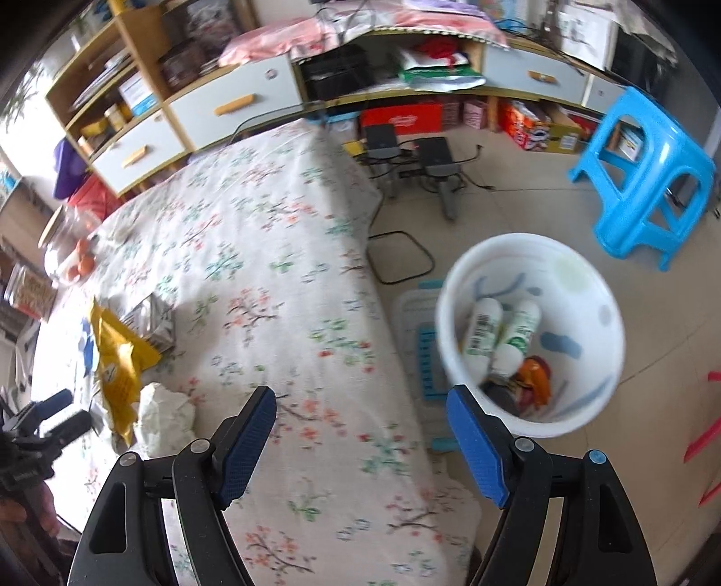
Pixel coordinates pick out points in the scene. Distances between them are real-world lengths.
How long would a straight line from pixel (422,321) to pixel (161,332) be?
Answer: 34.7 cm
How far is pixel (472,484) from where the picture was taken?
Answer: 40.7 cm
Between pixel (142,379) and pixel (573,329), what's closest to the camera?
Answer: pixel (142,379)
